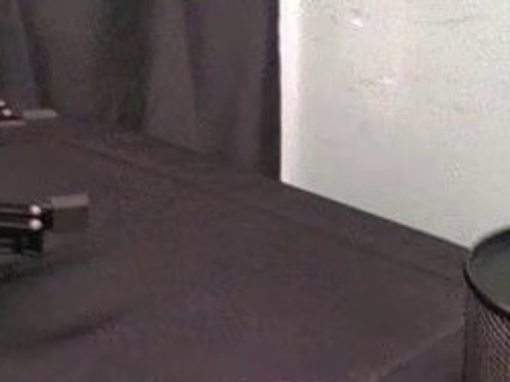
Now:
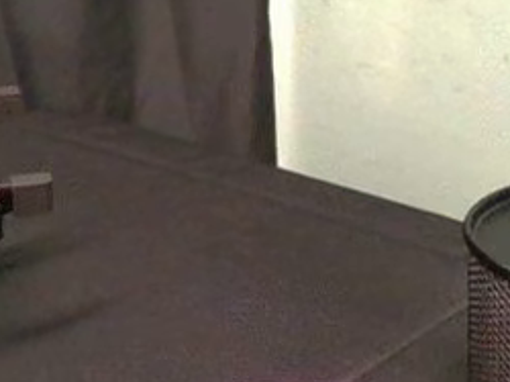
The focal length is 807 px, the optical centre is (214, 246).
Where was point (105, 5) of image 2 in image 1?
[122, 15]
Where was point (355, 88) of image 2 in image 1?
[360, 104]
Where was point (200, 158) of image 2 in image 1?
[213, 171]
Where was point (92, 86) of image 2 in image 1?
[107, 93]
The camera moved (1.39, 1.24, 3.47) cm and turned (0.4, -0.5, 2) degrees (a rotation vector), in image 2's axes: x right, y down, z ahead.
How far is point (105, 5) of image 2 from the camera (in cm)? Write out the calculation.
Match in image 1: (122, 15)
Lens distortion: small
With the camera's turn undone = (122, 15) rotated by (-0.4, 0.5, -2) degrees = (121, 25)
Parallax in y = 25 - 5 = 20 px
Pixels from centre = 25 - 246 = -221 px
Depth = (focal length * move down - pixels from centre * move ahead) / parallax = (807 * 1.24 - (-221) * 3.47) / 20 = (1000.68 - (-766.87)) / 20 = 1767.55 / 20 = 88.4 cm
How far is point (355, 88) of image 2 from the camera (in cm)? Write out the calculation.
Match in image 1: (360, 104)
Lens distortion: small
With the camera's turn undone = (360, 104) rotated by (-0.4, 0.5, -2) degrees = (362, 104)
Parallax in y = 104 - 88 = 16 px
Pixels from centre = 104 - 246 = -142 px
Depth = (focal length * move down - pixels from centre * move ahead) / parallax = (807 * 1.24 - (-142) * 3.47) / 16 = (1000.68 - (-492.74)) / 16 = 1493.42 / 16 = 93.3 cm
